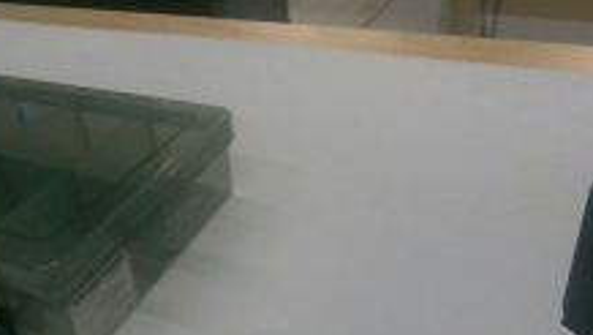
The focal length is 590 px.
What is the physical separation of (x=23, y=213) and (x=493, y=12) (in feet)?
4.87

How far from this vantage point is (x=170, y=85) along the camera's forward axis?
0.43 m

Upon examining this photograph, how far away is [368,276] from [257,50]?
0.886ft

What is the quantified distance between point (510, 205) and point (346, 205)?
2.99 inches

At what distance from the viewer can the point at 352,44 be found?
1.732ft

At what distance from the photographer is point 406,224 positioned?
0.927 ft

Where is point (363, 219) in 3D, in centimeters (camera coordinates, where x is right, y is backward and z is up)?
(3.1, -28.7, -2.5)

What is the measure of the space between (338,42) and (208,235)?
1.001ft

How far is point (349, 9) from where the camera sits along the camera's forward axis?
8.758 feet

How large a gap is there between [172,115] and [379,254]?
12.0cm

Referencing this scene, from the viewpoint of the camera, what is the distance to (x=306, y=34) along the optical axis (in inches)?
22.09

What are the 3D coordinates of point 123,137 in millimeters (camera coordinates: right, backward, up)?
(-83, -280, 14)

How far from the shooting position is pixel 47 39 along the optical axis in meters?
0.53

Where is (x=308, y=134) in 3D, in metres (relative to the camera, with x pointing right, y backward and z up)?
(0.006, -0.359, 0.019)

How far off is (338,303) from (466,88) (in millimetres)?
213

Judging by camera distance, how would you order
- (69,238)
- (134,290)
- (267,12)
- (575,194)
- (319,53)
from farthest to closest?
(267,12)
(319,53)
(575,194)
(134,290)
(69,238)

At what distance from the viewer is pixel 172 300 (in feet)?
0.80

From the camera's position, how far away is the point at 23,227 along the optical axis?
0.22m

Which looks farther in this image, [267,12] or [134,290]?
[267,12]

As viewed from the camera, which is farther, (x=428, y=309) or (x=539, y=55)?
(x=539, y=55)

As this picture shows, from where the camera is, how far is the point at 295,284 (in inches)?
9.86

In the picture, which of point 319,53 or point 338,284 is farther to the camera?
point 319,53

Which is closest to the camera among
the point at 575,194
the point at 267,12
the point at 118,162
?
the point at 118,162
